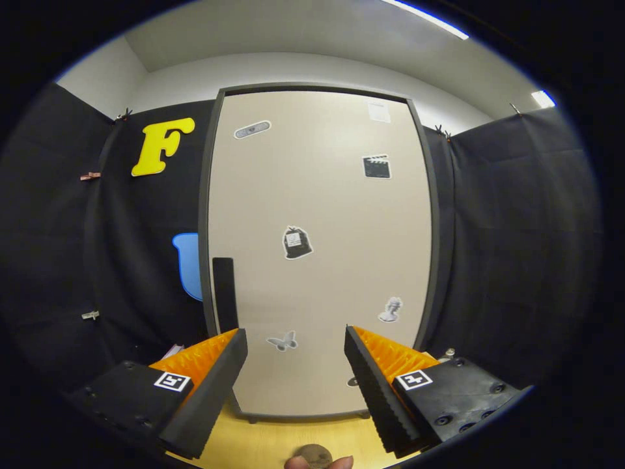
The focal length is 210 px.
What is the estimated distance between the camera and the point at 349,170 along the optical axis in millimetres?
298

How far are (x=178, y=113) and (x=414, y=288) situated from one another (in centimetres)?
108.9

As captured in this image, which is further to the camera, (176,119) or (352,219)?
(176,119)

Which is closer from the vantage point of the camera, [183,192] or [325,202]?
[325,202]

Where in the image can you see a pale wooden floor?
[278,440]

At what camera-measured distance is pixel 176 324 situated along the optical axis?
647mm

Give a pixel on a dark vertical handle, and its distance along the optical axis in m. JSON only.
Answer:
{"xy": [224, 293], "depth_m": 0.266}

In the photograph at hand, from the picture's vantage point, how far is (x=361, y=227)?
0.30 metres

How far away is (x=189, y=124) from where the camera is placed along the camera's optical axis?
66.1 cm

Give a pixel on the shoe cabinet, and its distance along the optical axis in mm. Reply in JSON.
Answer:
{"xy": [323, 215], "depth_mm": 293}

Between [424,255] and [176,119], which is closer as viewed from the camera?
[424,255]

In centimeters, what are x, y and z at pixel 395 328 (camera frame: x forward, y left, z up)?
(30.5, -14.2, -17.7)

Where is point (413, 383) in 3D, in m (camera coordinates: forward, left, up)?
(0.057, -0.043, -0.067)

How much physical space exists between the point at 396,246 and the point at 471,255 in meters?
0.86

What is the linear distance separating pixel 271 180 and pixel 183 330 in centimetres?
77.9

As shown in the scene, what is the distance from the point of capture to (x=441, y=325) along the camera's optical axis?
0.84 m

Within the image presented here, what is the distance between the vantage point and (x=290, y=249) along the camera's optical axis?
0.940 feet

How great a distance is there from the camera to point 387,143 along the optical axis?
306 millimetres

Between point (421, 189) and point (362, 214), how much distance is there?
0.389 ft

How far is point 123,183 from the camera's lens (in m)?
0.60
